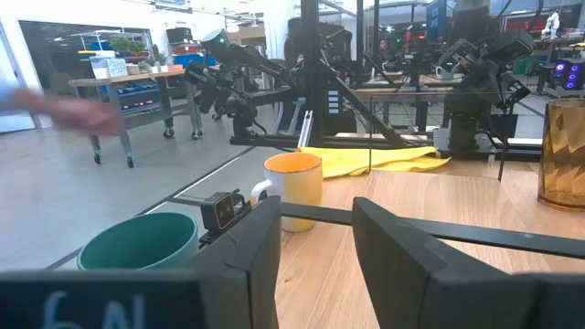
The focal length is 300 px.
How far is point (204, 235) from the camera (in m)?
0.434
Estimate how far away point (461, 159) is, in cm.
67.4
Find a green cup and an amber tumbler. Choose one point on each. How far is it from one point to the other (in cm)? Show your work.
Green cup: at (149, 242), depth ≈ 27.4 cm
Amber tumbler: at (561, 177), depth ≈ 45.0 cm
Offset across the image ≈ 54.7 cm
Depth offset = 45.0 - 27.4 = 17.6 cm
Distance = sqrt(offset across the image^2 + depth offset^2) = sqrt(54.7^2 + 17.6^2) = 57.5 cm
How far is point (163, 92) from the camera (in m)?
4.300
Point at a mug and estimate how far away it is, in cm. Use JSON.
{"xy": [303, 175], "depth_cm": 41.0}
